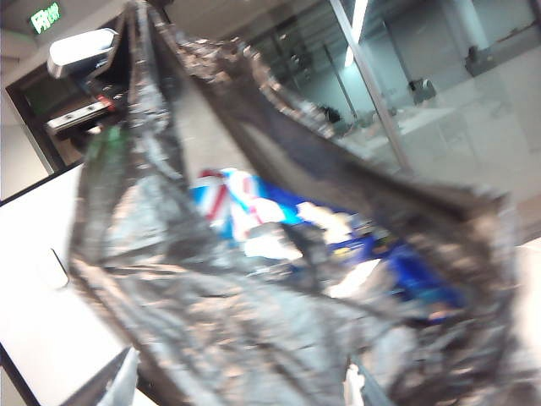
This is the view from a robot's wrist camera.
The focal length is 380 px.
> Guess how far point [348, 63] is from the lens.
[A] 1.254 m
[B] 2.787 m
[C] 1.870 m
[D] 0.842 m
[B] 2.787 m
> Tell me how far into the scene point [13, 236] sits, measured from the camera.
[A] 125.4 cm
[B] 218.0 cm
[A] 125.4 cm
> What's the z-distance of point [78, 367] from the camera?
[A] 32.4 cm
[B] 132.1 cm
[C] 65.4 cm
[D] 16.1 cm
[B] 132.1 cm
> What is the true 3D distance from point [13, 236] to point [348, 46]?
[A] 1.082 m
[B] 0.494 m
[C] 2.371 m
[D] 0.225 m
[C] 2.371 m
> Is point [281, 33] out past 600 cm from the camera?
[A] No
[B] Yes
[A] No
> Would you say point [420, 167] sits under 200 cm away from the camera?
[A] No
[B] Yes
[A] No
